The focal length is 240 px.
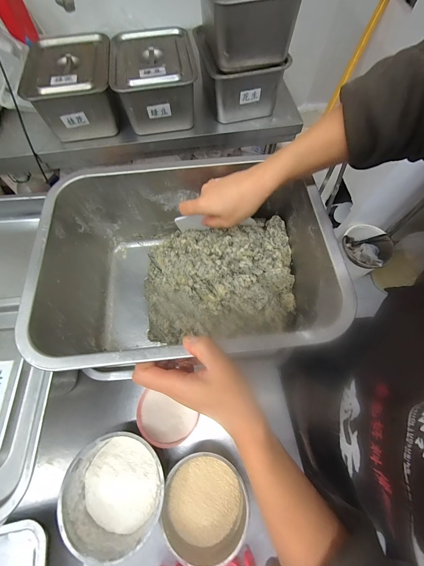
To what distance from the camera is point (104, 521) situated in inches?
15.16

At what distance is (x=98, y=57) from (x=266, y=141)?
647mm

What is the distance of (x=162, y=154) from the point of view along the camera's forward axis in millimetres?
867

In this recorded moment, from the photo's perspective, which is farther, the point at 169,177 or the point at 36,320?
the point at 169,177

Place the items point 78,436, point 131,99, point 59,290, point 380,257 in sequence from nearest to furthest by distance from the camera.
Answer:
point 59,290, point 78,436, point 131,99, point 380,257

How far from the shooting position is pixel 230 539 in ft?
1.148

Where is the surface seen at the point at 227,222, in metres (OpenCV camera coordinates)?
(0.020, -0.081, 0.317)

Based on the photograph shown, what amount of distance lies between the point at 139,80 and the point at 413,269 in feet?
4.750

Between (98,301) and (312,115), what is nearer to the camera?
(98,301)

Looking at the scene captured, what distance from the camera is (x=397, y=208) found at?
1143 millimetres

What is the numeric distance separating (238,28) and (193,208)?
2.096ft

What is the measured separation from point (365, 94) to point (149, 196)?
0.936 ft

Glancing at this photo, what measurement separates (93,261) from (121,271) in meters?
0.055

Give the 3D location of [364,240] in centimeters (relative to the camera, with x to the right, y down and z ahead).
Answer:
(84.1, -23.3, 130.1)

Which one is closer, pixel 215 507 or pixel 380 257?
pixel 215 507

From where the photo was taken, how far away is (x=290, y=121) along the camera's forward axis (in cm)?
82.7

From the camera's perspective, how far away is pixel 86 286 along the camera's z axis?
364mm

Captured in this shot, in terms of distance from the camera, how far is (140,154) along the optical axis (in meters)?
0.855

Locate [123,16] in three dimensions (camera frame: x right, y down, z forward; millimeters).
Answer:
(-397, -1191, 1060)

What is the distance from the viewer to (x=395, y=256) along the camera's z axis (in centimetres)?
125.4

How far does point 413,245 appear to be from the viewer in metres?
1.210

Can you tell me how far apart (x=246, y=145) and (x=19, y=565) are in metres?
1.186

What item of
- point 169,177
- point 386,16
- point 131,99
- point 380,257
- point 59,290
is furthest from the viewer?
point 380,257
